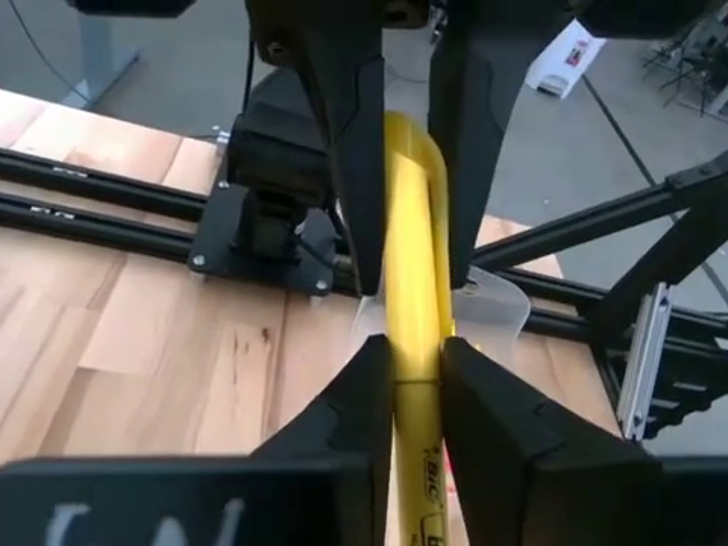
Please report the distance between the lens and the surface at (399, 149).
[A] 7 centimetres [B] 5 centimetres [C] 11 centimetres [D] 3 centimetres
[C] 11 centimetres

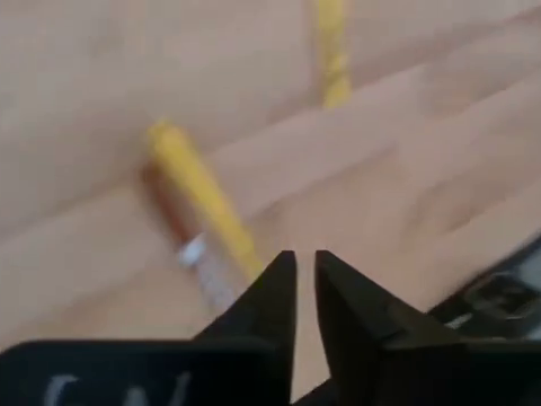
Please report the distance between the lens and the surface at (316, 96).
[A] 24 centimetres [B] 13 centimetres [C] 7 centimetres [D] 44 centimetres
[A] 24 centimetres

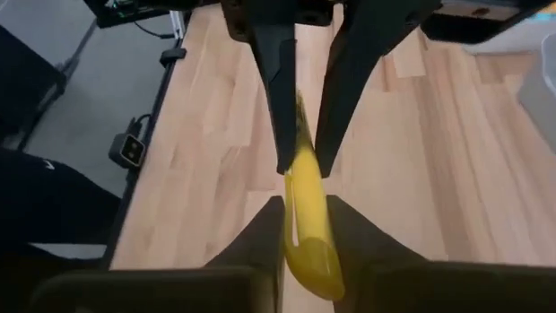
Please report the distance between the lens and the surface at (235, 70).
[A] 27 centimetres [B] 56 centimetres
[B] 56 centimetres

